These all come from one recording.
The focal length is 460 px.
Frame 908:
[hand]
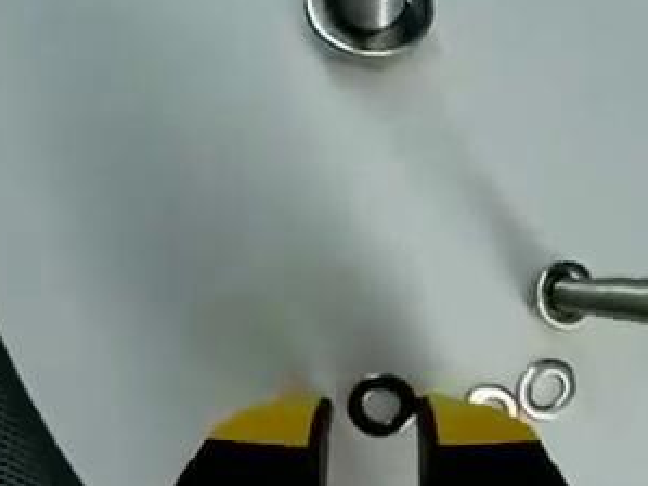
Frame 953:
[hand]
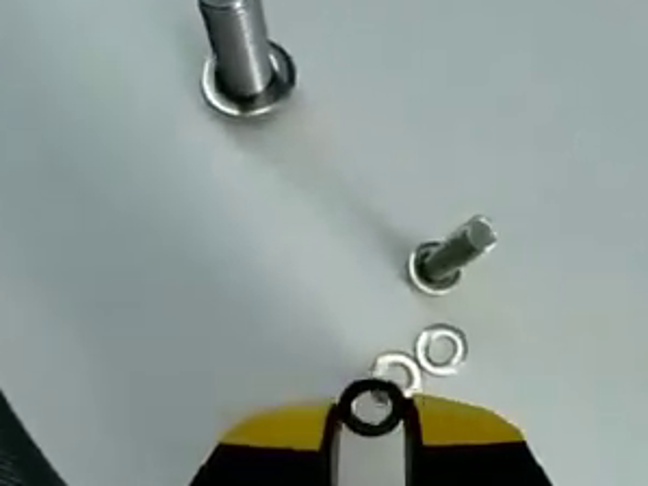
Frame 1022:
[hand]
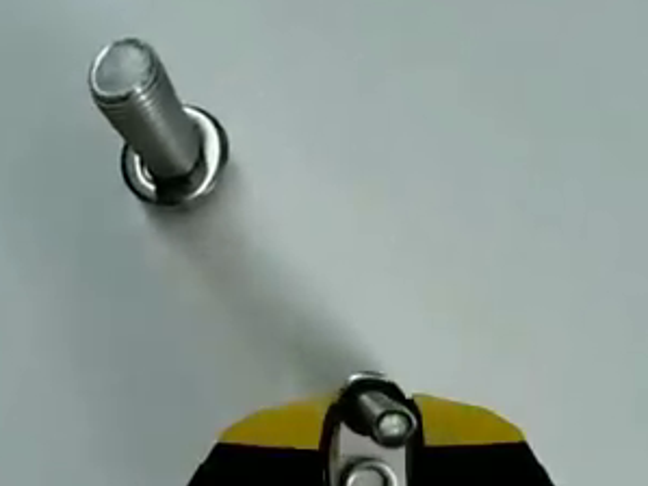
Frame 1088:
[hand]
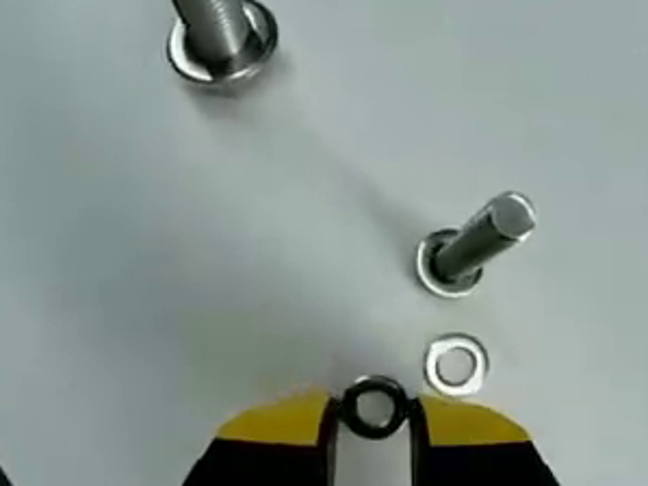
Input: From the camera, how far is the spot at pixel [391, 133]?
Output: 0.143 m.
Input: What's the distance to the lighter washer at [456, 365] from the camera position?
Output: 0.128 m.
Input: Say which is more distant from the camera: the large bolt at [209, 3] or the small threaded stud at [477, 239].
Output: The large bolt.
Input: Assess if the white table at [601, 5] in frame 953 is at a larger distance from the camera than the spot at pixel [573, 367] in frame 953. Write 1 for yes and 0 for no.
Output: 1
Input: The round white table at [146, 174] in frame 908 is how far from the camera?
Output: 0.136 m.
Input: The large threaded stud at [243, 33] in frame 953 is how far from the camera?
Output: 0.130 m.
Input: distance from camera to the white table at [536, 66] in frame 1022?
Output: 0.176 m.
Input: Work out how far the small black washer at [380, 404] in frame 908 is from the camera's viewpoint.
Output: 0.127 m.
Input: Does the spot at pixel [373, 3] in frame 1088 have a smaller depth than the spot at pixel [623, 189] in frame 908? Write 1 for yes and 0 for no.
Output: 0
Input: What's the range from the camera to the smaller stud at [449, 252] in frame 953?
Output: 0.129 m.
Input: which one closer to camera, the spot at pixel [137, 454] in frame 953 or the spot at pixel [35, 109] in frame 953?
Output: The spot at pixel [137, 454] in frame 953.
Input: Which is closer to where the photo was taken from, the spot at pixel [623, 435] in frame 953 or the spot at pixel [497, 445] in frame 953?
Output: The spot at pixel [497, 445] in frame 953.
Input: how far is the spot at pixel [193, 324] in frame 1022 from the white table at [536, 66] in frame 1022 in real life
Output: 0.174 m.
